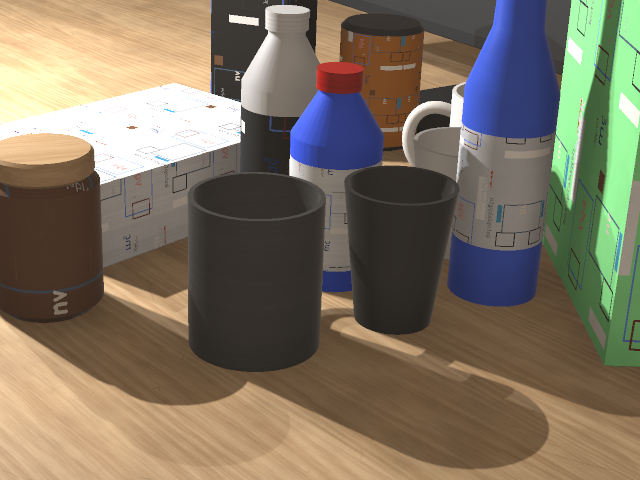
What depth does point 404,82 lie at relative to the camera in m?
1.024

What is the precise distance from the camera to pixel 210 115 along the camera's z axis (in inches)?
36.26

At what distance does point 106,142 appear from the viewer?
850 mm

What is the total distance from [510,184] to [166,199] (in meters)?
0.244

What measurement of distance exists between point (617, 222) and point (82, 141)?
1.063 feet

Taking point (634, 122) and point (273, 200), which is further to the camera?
point (273, 200)

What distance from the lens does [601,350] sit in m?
0.698

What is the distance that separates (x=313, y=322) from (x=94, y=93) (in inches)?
22.91

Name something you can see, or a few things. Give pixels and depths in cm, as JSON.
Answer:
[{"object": "can", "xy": [386, 67], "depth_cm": 101.3}, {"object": "jar", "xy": [49, 228], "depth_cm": 68.6}]

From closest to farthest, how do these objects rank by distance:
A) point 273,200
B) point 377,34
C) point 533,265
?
1. point 273,200
2. point 533,265
3. point 377,34

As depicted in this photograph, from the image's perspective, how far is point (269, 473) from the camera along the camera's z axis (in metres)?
0.577

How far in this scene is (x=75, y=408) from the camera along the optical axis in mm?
626

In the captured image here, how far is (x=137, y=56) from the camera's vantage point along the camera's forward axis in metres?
1.325

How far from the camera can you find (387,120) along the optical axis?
1032mm

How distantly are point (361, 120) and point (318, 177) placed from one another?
0.045 m

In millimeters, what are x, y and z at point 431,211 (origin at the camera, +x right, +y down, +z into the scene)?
(65, -17, 681)

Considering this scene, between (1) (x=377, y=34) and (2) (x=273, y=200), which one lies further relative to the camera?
(1) (x=377, y=34)

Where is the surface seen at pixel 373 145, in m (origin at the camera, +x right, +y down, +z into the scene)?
(0.034, -0.060, 0.743)
